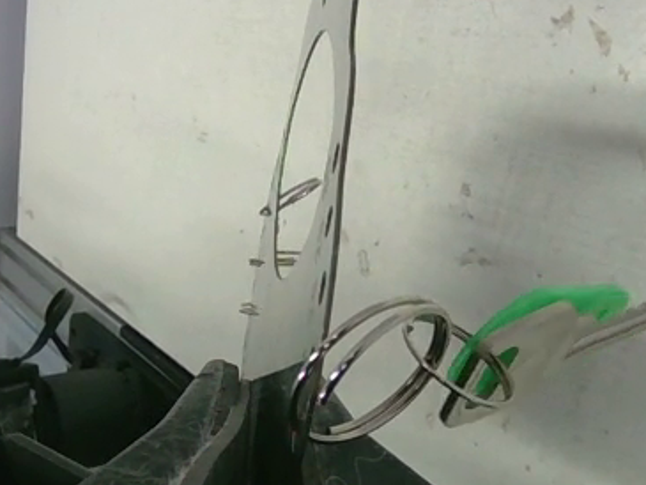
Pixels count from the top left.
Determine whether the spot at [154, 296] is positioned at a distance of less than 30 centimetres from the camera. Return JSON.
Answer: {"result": false}
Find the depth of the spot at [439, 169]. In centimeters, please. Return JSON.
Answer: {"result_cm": 30.5}
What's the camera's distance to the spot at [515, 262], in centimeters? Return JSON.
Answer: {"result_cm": 28.1}
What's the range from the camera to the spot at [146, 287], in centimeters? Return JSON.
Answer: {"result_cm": 49.3}
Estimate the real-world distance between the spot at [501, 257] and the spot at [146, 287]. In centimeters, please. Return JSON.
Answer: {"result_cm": 27.6}
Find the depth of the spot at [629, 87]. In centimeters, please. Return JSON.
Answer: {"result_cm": 24.7}
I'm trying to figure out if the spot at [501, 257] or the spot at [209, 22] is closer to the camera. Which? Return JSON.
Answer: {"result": "spot at [501, 257]"}
